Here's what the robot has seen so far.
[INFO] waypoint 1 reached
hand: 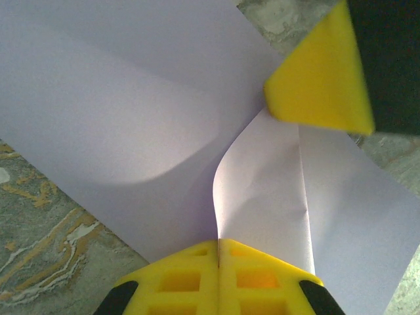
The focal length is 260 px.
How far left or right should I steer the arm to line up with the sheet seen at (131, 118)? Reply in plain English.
3.0 cm to the left to line up with the sheet seen at (131, 118).

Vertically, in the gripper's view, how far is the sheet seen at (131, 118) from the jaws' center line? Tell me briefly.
Should be 4.5 cm up.

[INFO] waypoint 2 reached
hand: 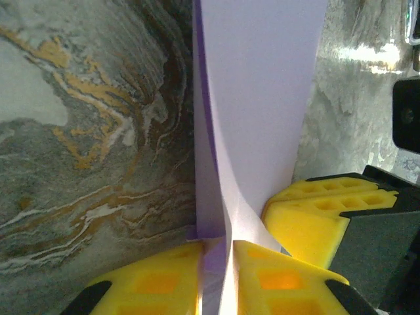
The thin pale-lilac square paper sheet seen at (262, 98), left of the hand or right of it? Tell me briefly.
My answer: right.

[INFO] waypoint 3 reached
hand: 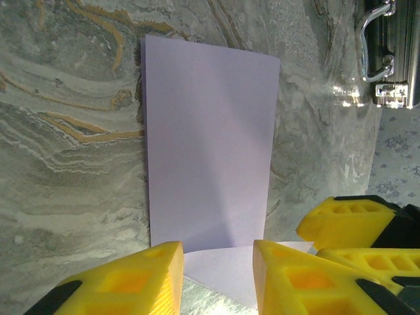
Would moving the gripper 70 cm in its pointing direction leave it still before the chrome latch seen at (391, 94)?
No

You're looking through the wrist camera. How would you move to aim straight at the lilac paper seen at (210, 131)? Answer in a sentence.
The move is 0.4 cm to the left and 2.5 cm up.

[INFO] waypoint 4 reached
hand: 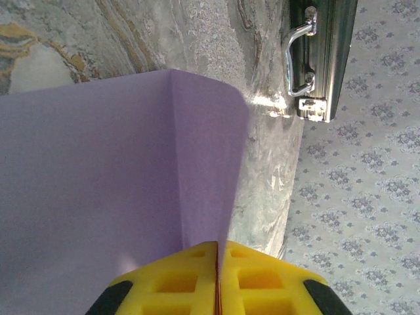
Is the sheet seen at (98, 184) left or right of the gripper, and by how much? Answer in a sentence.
That's 4.6 cm to the left.

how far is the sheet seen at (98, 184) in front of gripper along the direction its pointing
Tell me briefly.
1.7 cm more.

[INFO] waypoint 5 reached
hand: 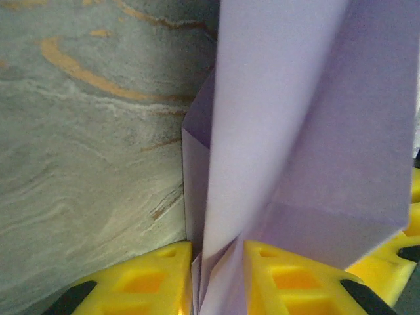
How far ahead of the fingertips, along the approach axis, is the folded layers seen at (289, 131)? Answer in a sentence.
I'd say 1.4 cm.

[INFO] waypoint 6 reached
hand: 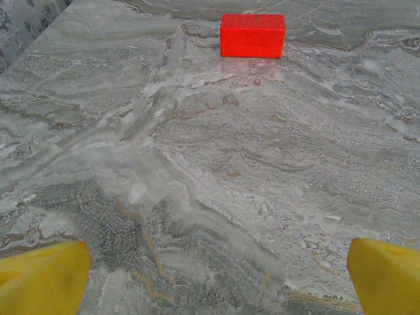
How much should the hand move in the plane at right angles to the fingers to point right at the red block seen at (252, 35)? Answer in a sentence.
Translate 3.4 cm to the right and 7.2 cm up.

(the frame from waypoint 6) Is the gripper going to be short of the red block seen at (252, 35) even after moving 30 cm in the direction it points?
No

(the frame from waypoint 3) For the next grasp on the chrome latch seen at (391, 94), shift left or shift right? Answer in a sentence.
For the chrome latch seen at (391, 94), it's right.

